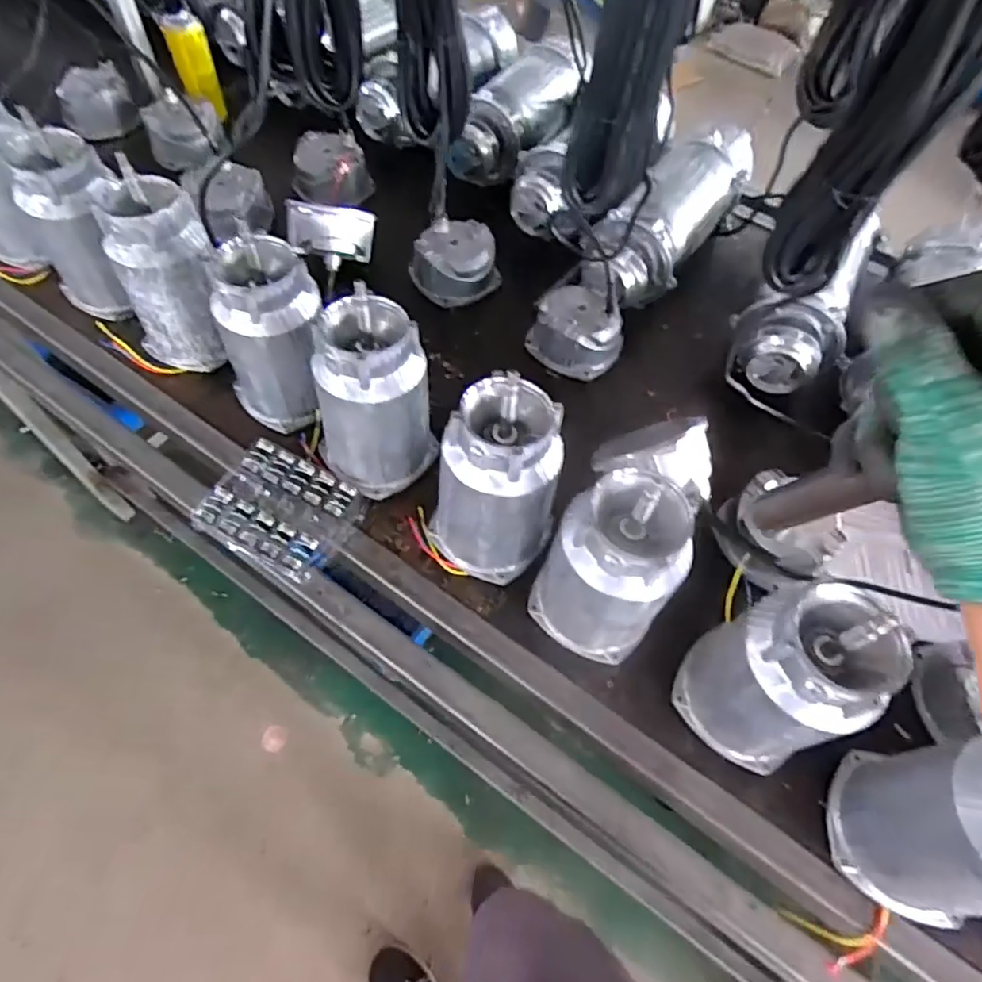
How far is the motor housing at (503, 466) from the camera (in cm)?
63.5
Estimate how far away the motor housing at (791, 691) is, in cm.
54.4
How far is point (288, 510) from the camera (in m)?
0.708
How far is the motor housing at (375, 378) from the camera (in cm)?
68.7
